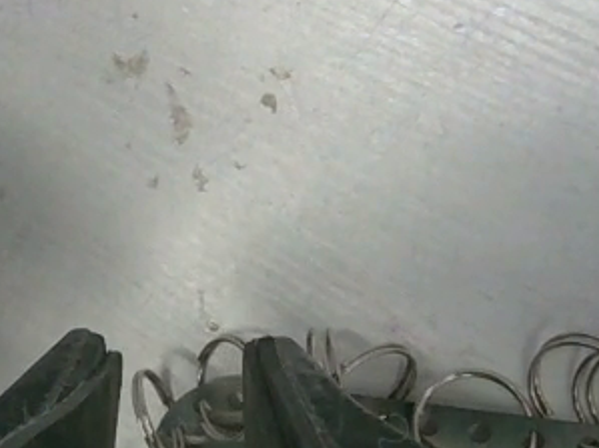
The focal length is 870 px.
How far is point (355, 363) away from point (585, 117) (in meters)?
0.07

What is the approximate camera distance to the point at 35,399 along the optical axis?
0.338ft

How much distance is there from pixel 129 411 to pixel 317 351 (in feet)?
0.16

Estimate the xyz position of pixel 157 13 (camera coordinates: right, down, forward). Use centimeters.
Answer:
(-3.1, -4.6, 18.8)

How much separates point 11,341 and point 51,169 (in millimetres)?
44

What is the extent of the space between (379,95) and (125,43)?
0.06m

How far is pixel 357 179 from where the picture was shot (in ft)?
0.59

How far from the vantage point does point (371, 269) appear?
7.16 inches

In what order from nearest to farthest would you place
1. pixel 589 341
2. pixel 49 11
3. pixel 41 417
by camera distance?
pixel 41 417
pixel 589 341
pixel 49 11

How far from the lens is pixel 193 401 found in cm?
19.4

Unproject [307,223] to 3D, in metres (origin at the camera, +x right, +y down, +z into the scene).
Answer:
(0.001, 0.000, 0.184)

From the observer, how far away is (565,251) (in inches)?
6.79

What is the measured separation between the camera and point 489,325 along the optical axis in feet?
0.58

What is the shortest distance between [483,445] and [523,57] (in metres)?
0.08

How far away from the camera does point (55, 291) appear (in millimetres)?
200

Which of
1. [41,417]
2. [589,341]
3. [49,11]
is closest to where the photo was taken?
[41,417]

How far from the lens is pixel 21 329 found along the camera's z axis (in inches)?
8.02

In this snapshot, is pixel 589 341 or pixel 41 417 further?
pixel 589 341

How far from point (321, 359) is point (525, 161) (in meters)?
0.06

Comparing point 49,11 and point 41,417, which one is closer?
point 41,417

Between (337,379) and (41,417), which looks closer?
(41,417)

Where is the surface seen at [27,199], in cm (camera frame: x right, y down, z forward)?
(-6.5, -0.6, 20.0)

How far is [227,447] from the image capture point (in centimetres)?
19.4
